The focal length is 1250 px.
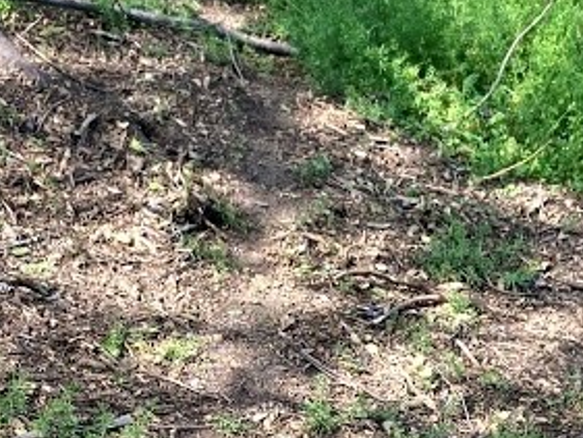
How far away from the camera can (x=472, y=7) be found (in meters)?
5.63

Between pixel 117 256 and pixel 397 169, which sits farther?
pixel 397 169

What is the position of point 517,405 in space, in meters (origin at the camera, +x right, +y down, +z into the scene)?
(0.69, 0.57, 3.79)

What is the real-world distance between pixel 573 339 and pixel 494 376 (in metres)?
0.42

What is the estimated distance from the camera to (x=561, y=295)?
4.41 metres

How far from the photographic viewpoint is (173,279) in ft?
13.7

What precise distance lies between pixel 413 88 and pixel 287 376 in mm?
2056

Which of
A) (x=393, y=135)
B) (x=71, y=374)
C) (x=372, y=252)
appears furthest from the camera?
(x=393, y=135)

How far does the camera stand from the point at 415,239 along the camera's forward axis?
4617 millimetres

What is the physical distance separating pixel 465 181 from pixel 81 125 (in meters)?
1.55

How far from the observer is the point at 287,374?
3810 millimetres

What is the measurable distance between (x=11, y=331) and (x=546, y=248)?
205cm

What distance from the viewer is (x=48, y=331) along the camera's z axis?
380cm

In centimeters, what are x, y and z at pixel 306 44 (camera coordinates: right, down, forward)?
(7, -77, 565)

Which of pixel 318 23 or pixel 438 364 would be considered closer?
pixel 438 364

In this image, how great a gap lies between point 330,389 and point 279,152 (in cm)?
147

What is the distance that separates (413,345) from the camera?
13.2 feet

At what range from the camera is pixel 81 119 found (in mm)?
4810

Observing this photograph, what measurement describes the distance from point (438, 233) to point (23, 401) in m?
1.82

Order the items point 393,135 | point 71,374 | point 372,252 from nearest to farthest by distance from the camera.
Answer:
point 71,374 → point 372,252 → point 393,135

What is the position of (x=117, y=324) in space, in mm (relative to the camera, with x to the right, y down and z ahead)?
(-542, 330, 3900)

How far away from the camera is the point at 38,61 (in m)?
5.08

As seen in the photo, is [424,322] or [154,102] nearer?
[424,322]
